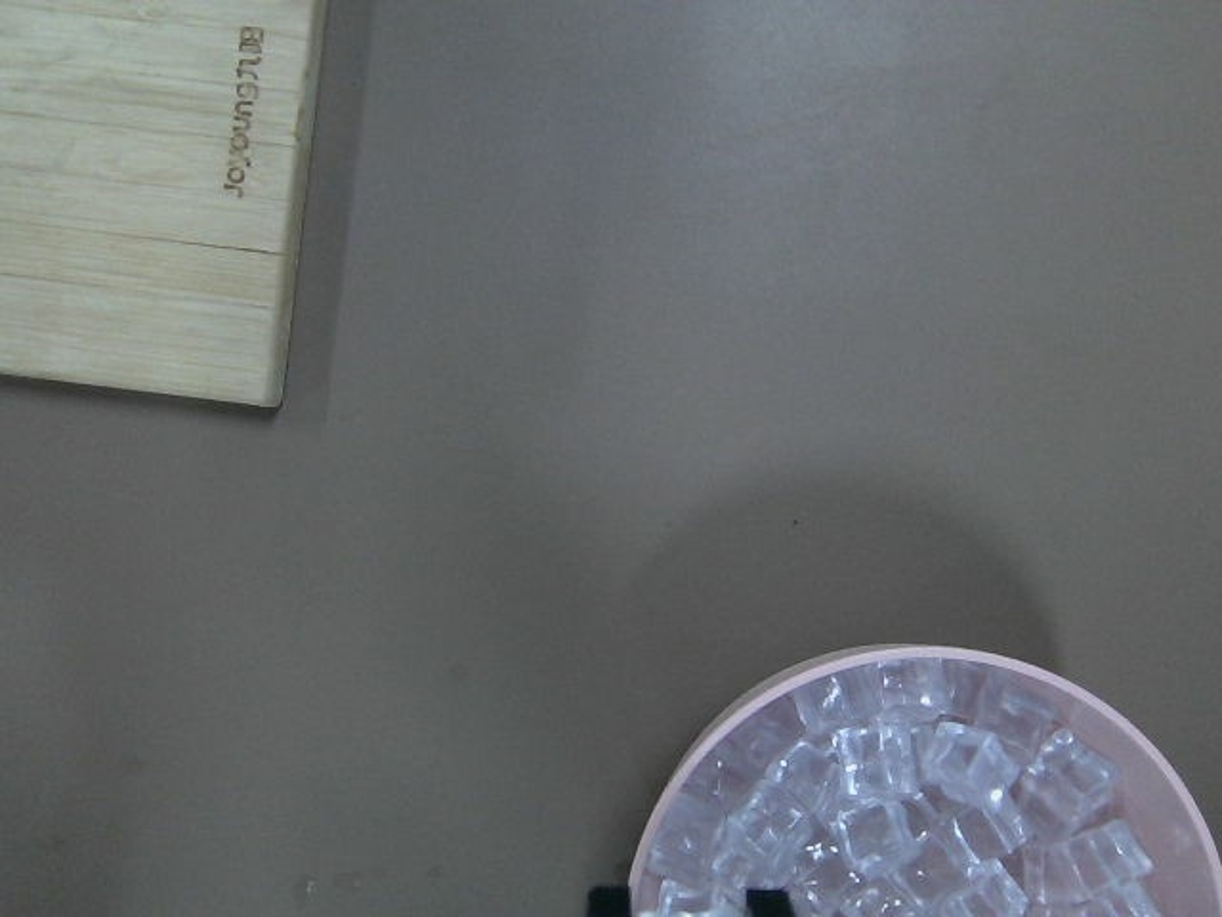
Determine whether the ice seen at <969, 765> is narrower than 50 mm. Yes or no? -> yes
How far is the ice seen at <969, 765> from me, looking through this camera? (in mm) Roughly is fine. Number only. -> 317
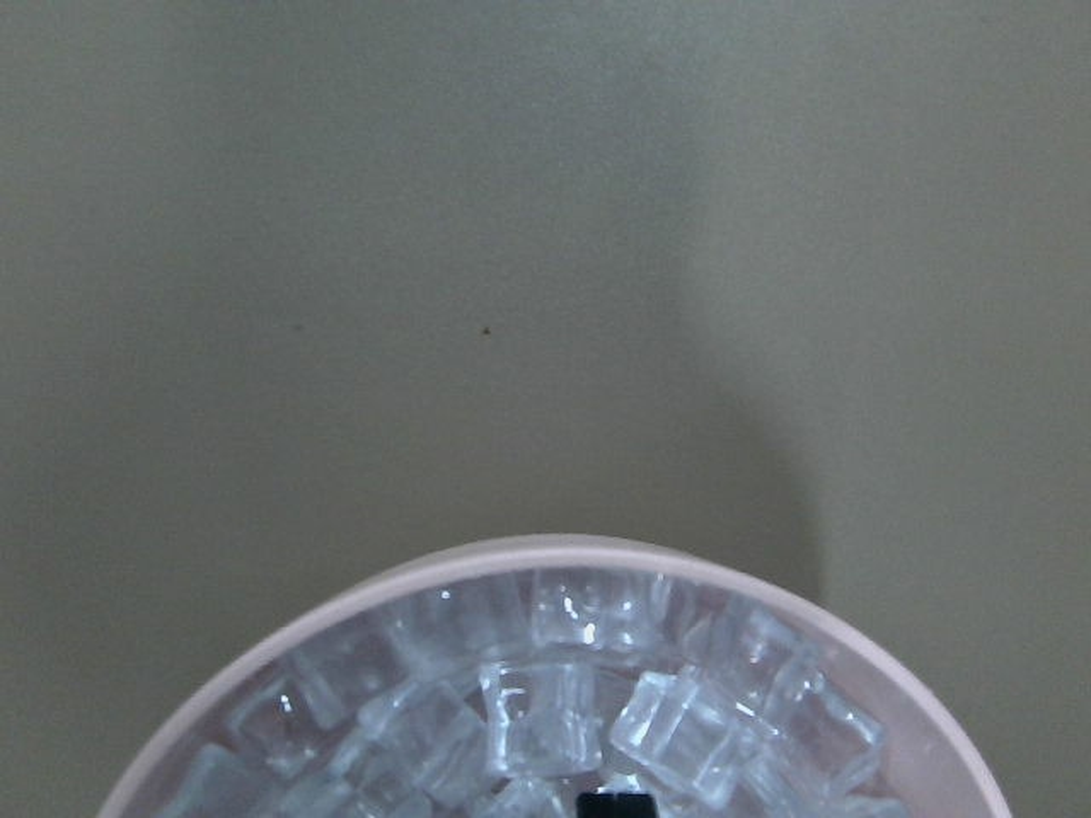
How far is the ice seen at <539, 702> from me, looking through this camera? (in mm) Roughly is fine. Number only. -> 173
